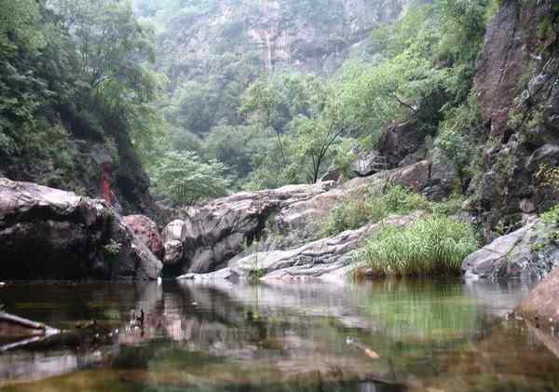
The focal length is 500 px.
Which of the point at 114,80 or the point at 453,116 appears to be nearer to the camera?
the point at 453,116

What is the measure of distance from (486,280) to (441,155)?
1084 centimetres

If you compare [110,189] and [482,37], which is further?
[110,189]

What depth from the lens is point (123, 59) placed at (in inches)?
1206

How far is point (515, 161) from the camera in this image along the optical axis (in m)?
14.6

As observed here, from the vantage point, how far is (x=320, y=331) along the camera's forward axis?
3.84 meters

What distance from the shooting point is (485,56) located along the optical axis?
18531 millimetres

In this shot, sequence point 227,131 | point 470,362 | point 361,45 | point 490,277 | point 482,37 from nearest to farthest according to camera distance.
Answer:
1. point 470,362
2. point 490,277
3. point 482,37
4. point 227,131
5. point 361,45

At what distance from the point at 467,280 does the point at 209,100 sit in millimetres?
51710

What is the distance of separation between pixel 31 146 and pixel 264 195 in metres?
10.6

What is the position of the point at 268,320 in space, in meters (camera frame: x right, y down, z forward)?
(-0.10, 1.16, 4.66)

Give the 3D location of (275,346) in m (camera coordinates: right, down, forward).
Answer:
(-0.03, 0.97, 3.23)

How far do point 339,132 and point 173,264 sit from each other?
1252 centimetres

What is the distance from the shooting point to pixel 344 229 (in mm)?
19656

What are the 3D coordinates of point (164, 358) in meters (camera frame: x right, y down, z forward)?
(-0.67, 0.94, 2.90)

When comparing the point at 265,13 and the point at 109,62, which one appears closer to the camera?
the point at 109,62

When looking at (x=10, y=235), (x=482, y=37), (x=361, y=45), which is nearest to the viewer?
(x=10, y=235)

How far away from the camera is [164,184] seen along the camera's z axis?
1423 inches

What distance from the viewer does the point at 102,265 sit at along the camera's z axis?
16.0 metres

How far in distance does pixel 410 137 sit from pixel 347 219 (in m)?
7.33

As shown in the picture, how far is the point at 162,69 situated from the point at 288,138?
40.3 m

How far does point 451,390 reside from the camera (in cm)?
212

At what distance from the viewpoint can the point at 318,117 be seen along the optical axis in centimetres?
3216
